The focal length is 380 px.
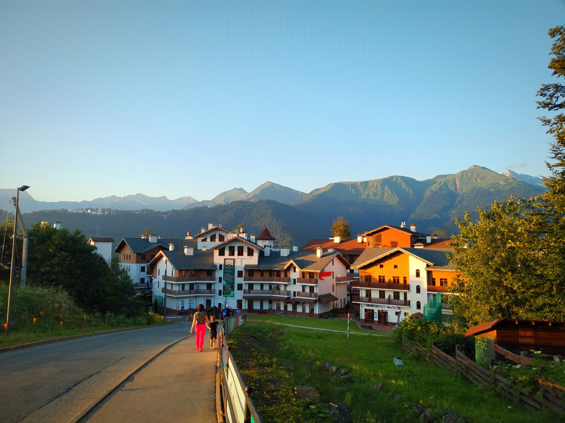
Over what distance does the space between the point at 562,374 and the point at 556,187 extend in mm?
12352

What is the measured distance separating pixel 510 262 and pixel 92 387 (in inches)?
1098

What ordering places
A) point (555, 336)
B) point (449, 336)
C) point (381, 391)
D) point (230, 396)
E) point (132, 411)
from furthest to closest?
1. point (449, 336)
2. point (555, 336)
3. point (381, 391)
4. point (132, 411)
5. point (230, 396)

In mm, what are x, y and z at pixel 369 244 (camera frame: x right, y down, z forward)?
(16464, 6291, 71375)

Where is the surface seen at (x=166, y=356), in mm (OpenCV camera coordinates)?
(-4484, 5635, 14609)

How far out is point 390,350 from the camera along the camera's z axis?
25984 mm

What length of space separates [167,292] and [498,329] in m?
49.8

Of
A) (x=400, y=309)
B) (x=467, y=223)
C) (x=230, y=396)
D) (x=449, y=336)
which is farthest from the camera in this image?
(x=400, y=309)

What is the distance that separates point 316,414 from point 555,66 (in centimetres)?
2158

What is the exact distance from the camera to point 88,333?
72.2 feet

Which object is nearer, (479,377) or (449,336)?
(479,377)

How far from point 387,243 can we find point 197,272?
111ft

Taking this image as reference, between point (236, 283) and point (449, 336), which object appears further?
point (236, 283)

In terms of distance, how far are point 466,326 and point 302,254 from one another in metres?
34.9

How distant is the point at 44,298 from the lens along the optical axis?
27.2 meters

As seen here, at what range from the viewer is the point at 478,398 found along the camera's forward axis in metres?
14.0

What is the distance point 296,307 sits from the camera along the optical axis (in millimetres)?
58250

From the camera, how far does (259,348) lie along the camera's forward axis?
1908 cm

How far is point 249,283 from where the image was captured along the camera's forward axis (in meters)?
60.3

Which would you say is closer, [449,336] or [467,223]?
[449,336]

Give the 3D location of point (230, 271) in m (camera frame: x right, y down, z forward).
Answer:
(-7.70, 8.97, 56.25)

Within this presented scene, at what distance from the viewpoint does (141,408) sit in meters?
8.23

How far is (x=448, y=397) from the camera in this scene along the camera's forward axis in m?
14.2
